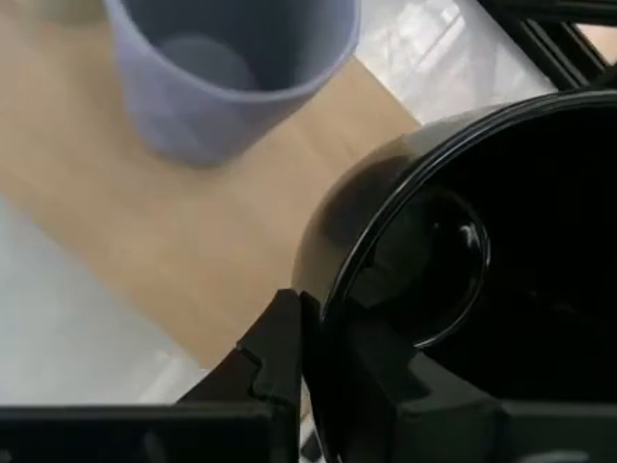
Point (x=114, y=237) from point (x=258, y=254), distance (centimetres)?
8 cm

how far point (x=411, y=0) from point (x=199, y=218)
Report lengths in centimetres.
42 cm

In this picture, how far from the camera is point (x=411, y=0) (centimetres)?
53 cm

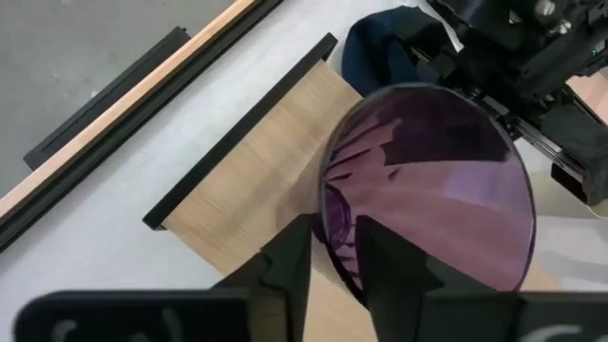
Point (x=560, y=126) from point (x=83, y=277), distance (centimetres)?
45 cm

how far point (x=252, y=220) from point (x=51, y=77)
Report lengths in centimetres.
127 cm

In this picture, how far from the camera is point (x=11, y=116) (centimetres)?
105 cm

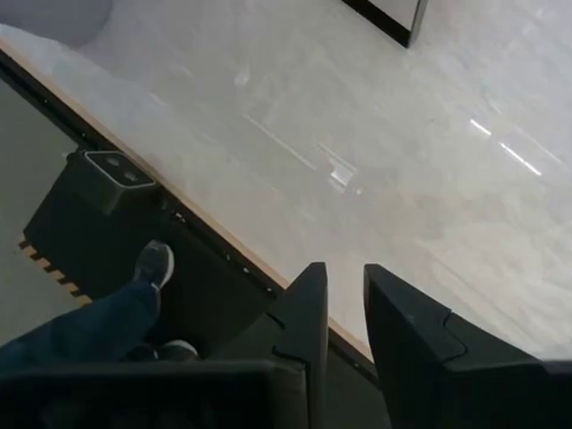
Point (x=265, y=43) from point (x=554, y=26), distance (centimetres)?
21 cm

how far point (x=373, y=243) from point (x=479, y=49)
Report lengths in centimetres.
16 cm

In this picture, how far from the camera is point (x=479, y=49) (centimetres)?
27 cm

